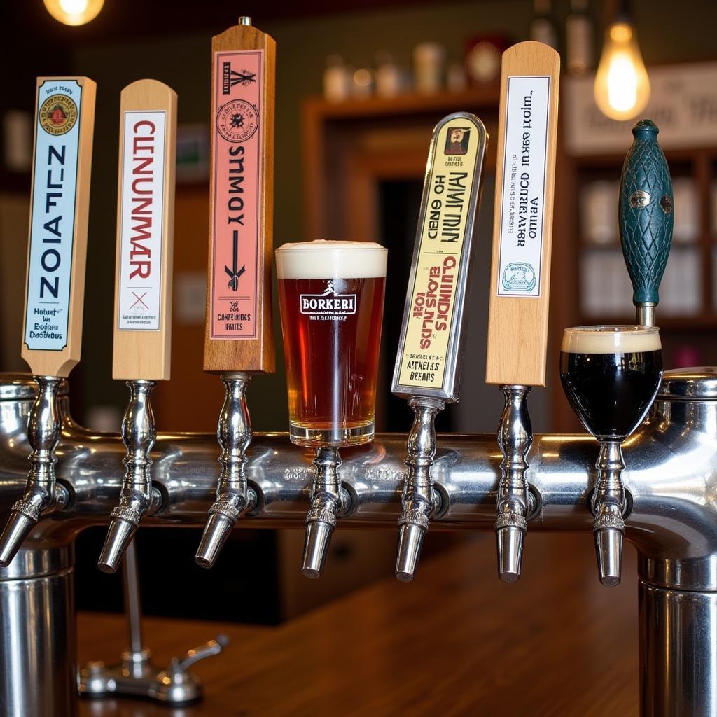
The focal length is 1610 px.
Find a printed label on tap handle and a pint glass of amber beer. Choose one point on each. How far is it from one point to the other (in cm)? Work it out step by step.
Printed label on tap handle: at (141, 220), depth ≈ 124.7 cm
Pint glass of amber beer: at (330, 338), depth ≈ 117.9 cm
Gap across the image ≈ 17.5 cm
Depth gap = 124.7 − 117.9 = 6.8 cm
Distance = √(gap across the image² + depth gap²) = √(17.5² + 6.8²) = 18.8 cm
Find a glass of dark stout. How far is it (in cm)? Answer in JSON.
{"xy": [611, 377], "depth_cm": 115.3}
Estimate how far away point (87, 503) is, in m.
1.290
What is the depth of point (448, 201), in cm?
118.8
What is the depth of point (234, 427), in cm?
121.3
